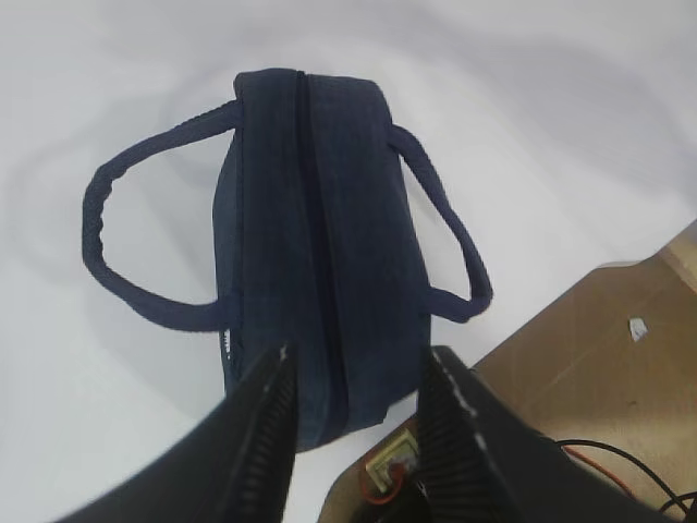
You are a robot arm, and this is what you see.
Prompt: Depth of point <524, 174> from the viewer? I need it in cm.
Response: Estimated at 54.7 cm.

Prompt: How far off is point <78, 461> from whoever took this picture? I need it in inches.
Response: The depth is 16.2 in.

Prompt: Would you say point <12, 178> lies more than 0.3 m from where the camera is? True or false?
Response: true

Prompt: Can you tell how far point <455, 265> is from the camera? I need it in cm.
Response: Approximately 50.3 cm.

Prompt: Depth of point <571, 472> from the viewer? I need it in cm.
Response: About 7.1 cm from the camera.

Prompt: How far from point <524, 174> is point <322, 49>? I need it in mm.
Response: approx 247 mm

